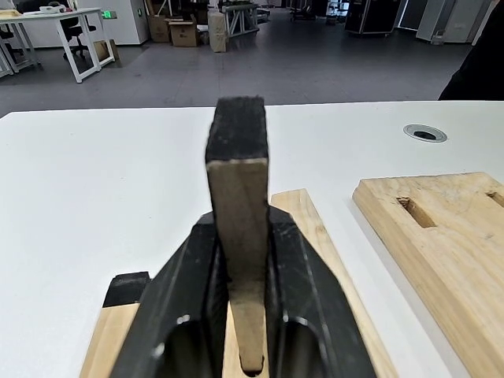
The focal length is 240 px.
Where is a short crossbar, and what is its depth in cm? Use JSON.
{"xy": [238, 190], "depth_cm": 5.7}
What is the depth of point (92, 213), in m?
0.212
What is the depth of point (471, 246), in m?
0.159
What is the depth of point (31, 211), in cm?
21.4
